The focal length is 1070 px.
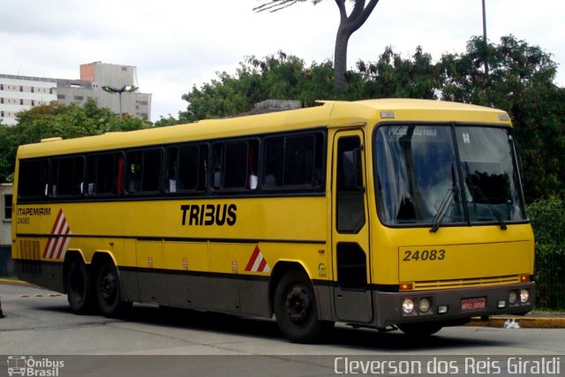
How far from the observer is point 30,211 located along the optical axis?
22172 millimetres

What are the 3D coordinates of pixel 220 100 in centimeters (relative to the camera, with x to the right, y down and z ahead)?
(-462, -655, 7931)

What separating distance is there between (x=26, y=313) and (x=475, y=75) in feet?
56.6

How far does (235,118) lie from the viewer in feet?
54.0

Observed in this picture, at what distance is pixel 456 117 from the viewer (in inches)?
550

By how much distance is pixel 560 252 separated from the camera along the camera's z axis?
19562 millimetres

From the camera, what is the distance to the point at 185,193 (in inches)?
678

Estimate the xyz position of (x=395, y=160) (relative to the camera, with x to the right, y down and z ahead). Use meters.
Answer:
(1.42, -0.35, 13.37)

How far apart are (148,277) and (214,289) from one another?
2.21m

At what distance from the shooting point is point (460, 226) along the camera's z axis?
13.5m

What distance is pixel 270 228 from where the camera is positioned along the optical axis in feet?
49.6

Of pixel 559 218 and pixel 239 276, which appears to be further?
pixel 559 218

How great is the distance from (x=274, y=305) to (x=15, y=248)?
945cm

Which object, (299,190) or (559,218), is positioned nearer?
(299,190)

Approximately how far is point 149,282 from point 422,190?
6.50 metres

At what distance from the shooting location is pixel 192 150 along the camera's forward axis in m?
17.2

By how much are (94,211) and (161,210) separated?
8.36 feet

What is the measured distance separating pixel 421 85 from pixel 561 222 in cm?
1391

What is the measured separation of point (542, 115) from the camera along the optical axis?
2981cm

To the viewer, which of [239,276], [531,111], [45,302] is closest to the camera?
[239,276]

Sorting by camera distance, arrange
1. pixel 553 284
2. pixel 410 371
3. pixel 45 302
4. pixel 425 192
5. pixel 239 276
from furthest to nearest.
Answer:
pixel 45 302
pixel 553 284
pixel 239 276
pixel 425 192
pixel 410 371

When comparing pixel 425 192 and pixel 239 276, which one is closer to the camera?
pixel 425 192

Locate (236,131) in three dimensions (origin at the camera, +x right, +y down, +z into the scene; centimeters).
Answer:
(-70, -85, 1614)
